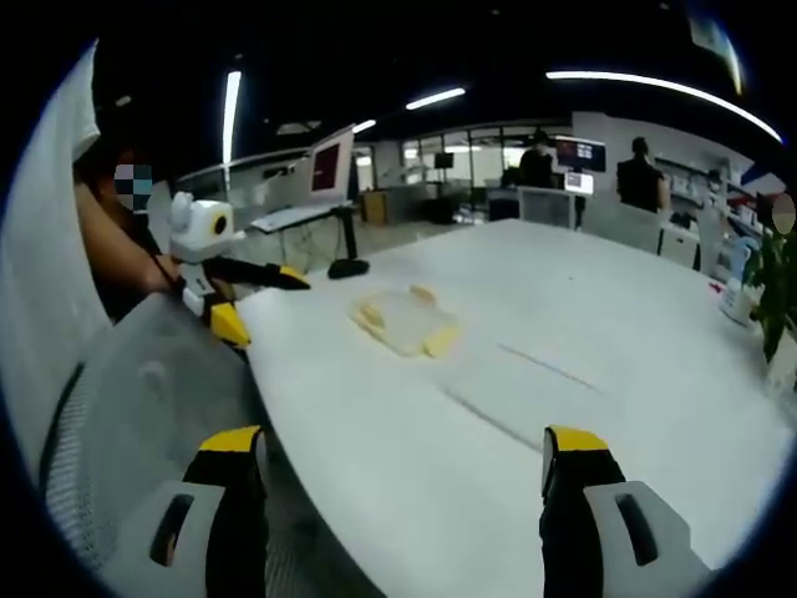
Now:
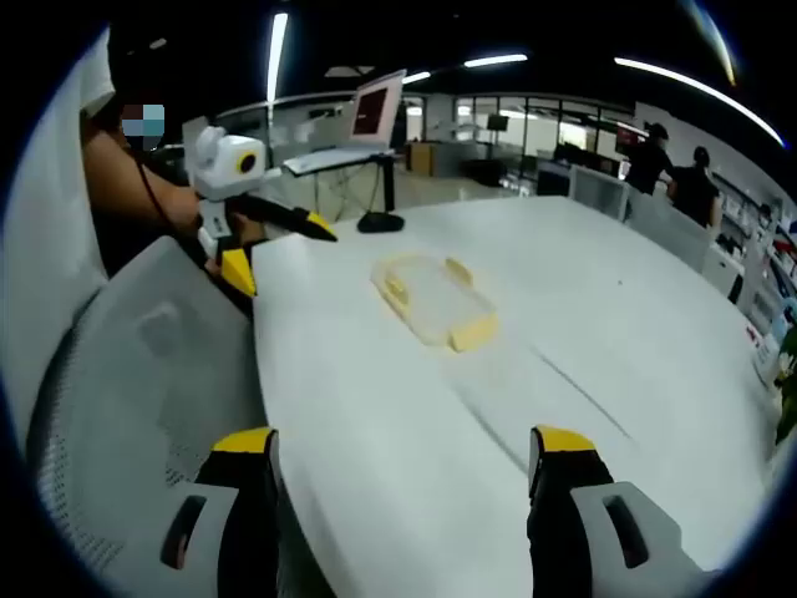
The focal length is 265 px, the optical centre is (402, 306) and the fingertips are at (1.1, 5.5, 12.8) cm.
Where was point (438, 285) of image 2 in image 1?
[408, 309]
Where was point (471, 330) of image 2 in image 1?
[440, 339]
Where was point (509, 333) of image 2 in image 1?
[475, 335]
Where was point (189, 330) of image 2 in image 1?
[187, 376]
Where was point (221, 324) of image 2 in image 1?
[221, 366]
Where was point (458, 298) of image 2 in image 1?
[426, 316]
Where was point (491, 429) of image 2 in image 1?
[476, 409]
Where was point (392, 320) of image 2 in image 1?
[371, 344]
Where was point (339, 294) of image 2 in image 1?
[322, 331]
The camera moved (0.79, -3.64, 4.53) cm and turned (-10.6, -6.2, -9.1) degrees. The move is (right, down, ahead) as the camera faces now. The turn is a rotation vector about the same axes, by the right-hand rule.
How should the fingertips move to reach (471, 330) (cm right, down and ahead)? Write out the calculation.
Match in image 1: (440, 339)
Lens distortion: small
With the camera's turn undone = (440, 339) rotated by (10.6, 6.2, 9.1) degrees = (467, 298)
Shift in y = 298 - 330 = -32 px
Pixels from centre = 298 - 306 = -8 px
Depth = (focal length × move down - pixels from centre × move ahead) / shift = (265 × (-3.64) - (-8) × 4.53) / (-32) = (-964.6 - (-36.24)) / (-32) = -928.36 / (-32) = 29.0 cm
Right of the camera ≈ 7.9 cm
Down from the camera ≈ 2.8 cm
From the fingertips = (right, down, depth) - fingertips = (7.9, 2.8, 29.0) - (1.1, 5.5, 12.8) = (6.8, -2.7, 16.2) cm
Between the fingers? no
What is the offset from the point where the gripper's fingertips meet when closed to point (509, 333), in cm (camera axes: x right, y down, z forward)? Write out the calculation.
Match in image 1: (475, 335)
Lens distortion: small
With the camera's turn undone = (475, 335) rotated by (10.6, 6.2, 9.1) degrees = (504, 300)
Shift in y = 300 - 333 = -33 px
Pixels from centre = 300 - 306 = -6 px
Depth = (focal length × move down - pixels from centre × move ahead) / shift = (265 × (-3.64) - (-6) × 4.53) / (-33) = (-964.6 - (-27.18)) / (-33) = -937.42 / (-33) = 28.4 cm
Right of the camera ≈ 12.3 cm
Down from the camera ≈ 3.1 cm
From the fingertips = (right, down, depth) - fingertips = (12.3, 3.1, 28.4) - (1.1, 5.5, 12.8) = (11.2, -2.4, 15.6) cm
Between the fingers? no
